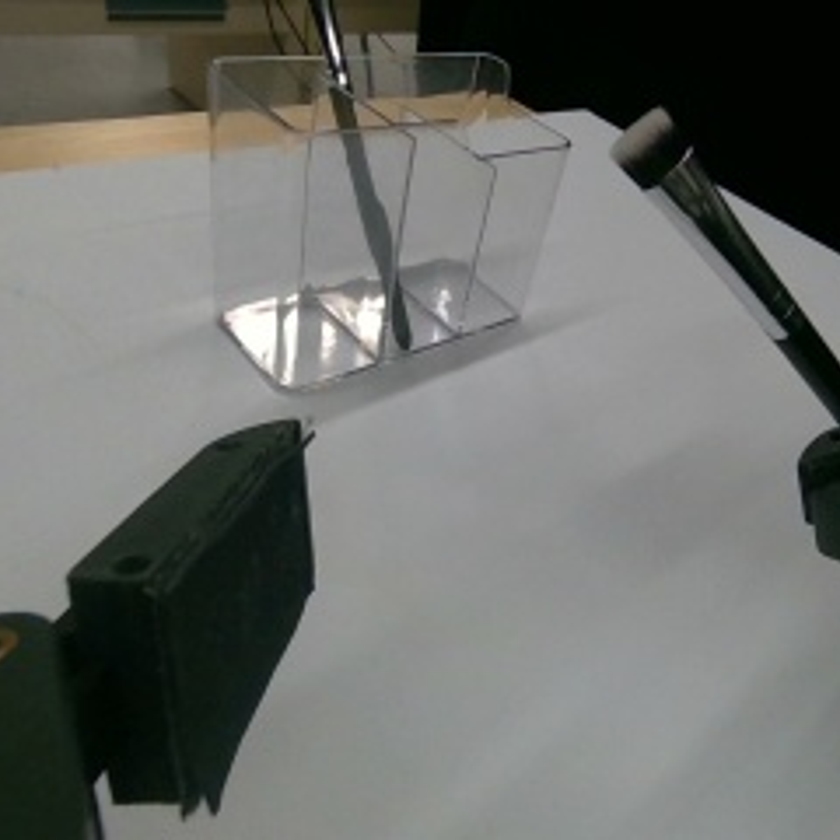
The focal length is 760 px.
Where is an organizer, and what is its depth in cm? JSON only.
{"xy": [383, 173], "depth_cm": 24.8}
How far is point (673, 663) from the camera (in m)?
0.23
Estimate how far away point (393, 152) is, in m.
0.24
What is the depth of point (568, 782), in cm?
19.8
